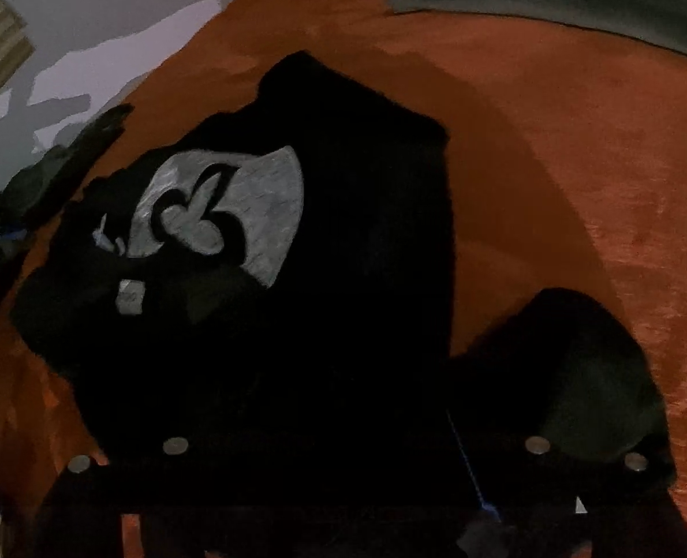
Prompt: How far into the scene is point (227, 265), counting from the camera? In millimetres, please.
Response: The camera is 203mm from point (227, 265).

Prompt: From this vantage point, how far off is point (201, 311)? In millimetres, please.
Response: About 187mm from the camera.

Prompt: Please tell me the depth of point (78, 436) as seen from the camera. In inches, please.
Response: Estimated at 8.7in.

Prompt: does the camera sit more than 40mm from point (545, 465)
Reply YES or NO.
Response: YES.

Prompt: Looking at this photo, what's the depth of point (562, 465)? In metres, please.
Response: I'd estimate 0.062m.

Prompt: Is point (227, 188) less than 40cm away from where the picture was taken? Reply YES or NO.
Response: YES.

